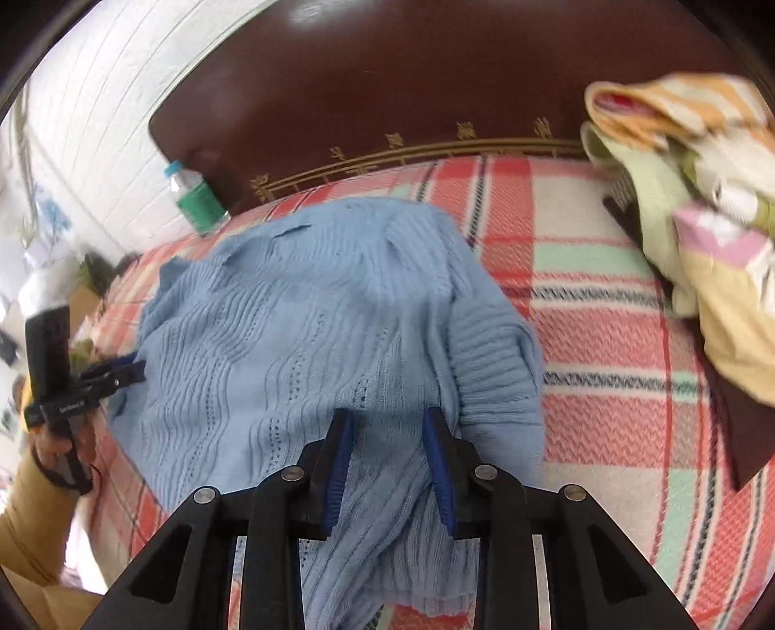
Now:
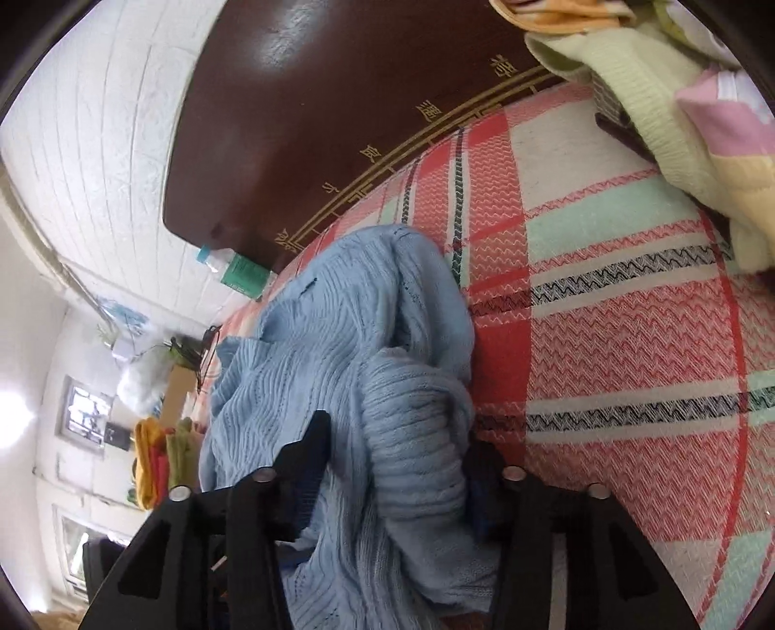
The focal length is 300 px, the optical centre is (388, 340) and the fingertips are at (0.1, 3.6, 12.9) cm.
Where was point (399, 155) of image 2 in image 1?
[416, 153]
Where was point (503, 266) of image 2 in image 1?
[511, 266]
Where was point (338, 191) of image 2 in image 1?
[343, 159]
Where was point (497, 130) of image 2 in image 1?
[520, 171]
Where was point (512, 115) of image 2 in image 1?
[535, 165]
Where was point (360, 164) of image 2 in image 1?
[375, 144]
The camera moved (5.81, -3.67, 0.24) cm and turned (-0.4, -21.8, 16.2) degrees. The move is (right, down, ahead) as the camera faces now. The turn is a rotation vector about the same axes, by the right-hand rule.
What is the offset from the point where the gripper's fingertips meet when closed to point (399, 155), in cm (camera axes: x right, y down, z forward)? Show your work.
Same point in image 1: (416, 153)
Lens distortion: too large to triangulate
Depth by eye ≈ 23.5 cm
Right of the camera ≈ 1.1 cm
Down from the camera ≈ -16.9 cm
From the fingertips = (right, down, depth) - fingertips = (1.1, -16.9, 23.5) - (0.1, 3.6, 12.9) = (1.0, -20.5, 10.6) cm
Is that point where the fingertips would close? no
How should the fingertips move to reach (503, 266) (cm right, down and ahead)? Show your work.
Same point in image 1: (511, 266)
Lens distortion: small
Without the rotation = (511, 266) rotated by (0.4, 21.8, -16.2) degrees = (640, 185)
Parallax in x = 640 - 503 = 137 px
Pixels from centre = 640 - 388 = 252 px
Depth = (focal length × move right - pixels from centre × move ahead) / parallax = (300 × 5.81 - 252 × 0.24) / 137 = (1743 - 60.48) / 137 = 1682.52 / 137 = 12.3 cm
Right of the camera ≈ 5.1 cm
Down from the camera ≈ -3.3 cm
From the fingertips = (right, down, depth) - fingertips = (5.1, -3.3, 12.3) - (0.1, 3.6, 12.9) = (5.0, -6.9, -0.6) cm
Is that point where the fingertips would close? no
